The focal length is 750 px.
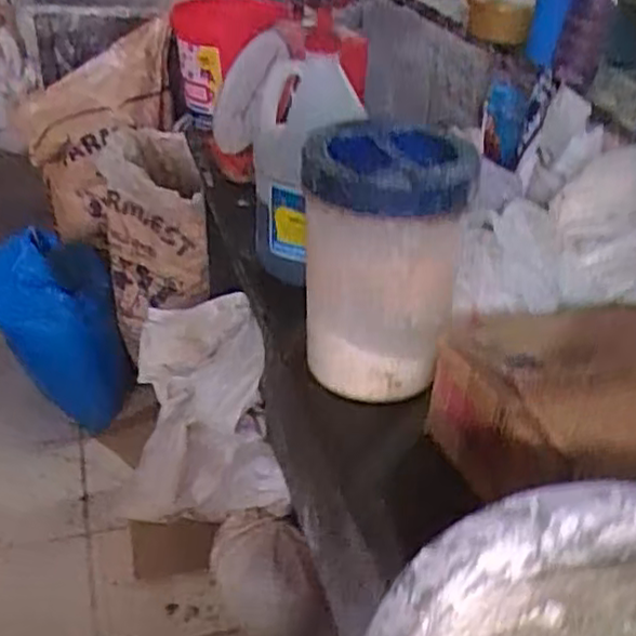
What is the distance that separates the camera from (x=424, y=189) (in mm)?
642

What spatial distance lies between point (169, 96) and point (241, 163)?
31.14 inches

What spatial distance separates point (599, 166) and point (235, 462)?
84.6 cm

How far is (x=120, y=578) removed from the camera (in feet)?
4.833

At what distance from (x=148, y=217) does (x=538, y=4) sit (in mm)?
885

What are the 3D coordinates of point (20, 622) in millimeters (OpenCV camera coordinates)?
(-549, 564, 1404)

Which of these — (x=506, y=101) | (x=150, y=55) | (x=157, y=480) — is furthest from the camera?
(x=150, y=55)

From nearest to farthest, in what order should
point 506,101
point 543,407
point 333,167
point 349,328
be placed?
point 543,407 → point 333,167 → point 349,328 → point 506,101

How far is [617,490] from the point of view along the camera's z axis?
45.7 centimetres

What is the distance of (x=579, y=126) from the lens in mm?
1010

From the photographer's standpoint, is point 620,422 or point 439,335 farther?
point 439,335

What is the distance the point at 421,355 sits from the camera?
28.06 inches

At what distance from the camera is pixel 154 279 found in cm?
170.6

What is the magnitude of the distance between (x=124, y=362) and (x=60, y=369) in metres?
0.148

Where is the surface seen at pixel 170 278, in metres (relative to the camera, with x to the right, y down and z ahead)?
(-0.321, -0.085, 1.678)

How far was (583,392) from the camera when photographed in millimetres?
583

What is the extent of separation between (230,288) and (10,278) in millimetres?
613

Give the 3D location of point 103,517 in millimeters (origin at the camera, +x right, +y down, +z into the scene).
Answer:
(-442, 414, 1570)

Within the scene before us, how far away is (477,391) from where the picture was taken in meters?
0.630

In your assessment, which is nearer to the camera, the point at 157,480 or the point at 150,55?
the point at 157,480

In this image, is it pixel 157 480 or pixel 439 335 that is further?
pixel 157 480

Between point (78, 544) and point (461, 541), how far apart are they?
1281 millimetres

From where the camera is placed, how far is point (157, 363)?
4.716 ft
